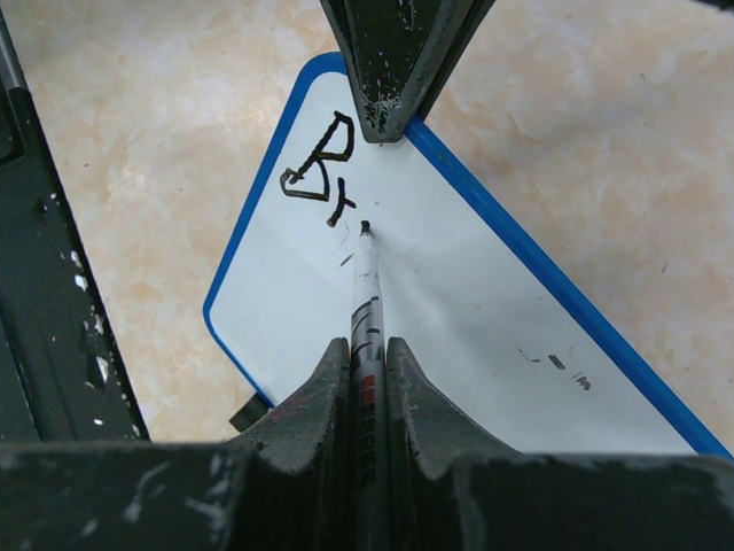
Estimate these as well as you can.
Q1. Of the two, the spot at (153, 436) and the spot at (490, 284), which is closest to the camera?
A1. spot at (490, 284)

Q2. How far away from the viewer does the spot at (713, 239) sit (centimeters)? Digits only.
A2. 31.5

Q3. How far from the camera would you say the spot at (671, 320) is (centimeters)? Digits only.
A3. 31.4

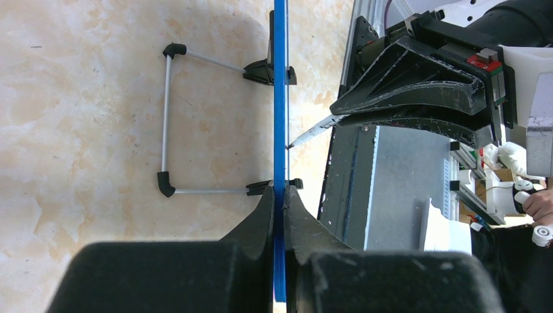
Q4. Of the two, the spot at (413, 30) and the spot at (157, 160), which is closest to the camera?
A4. spot at (413, 30)

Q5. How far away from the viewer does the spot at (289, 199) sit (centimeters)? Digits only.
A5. 12.3

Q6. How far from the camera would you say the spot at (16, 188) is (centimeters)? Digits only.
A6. 20.4

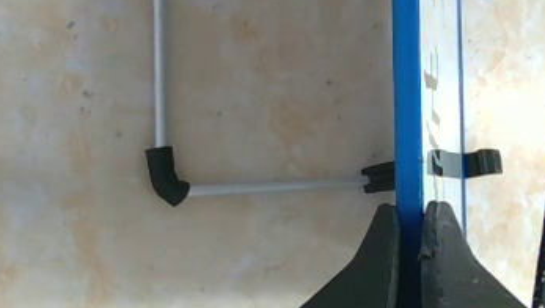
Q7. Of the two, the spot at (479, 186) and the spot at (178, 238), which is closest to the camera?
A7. spot at (178, 238)

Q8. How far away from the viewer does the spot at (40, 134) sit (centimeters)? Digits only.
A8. 28.5

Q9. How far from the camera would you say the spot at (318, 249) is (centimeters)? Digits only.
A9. 33.0

